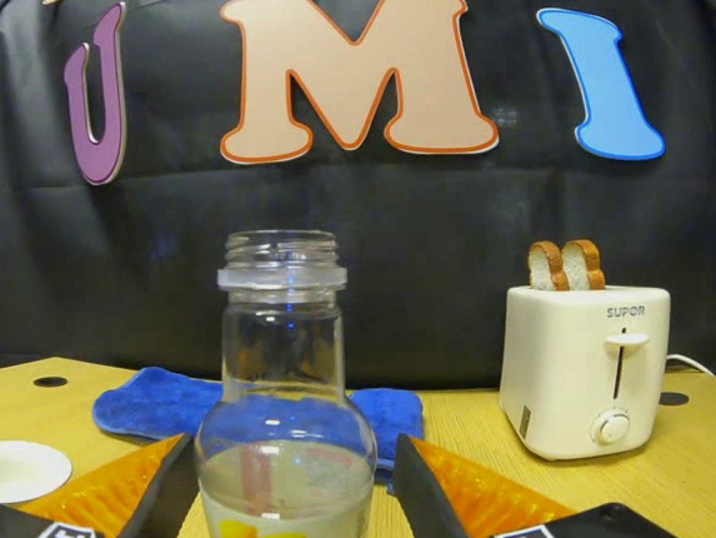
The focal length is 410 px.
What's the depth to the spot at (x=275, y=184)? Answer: 0.544 meters
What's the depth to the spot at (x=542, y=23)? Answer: 0.494 meters
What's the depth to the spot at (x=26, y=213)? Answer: 0.609 meters
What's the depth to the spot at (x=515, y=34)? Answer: 0.498 meters
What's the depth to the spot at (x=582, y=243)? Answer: 0.393 meters
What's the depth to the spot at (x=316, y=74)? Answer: 0.519 meters
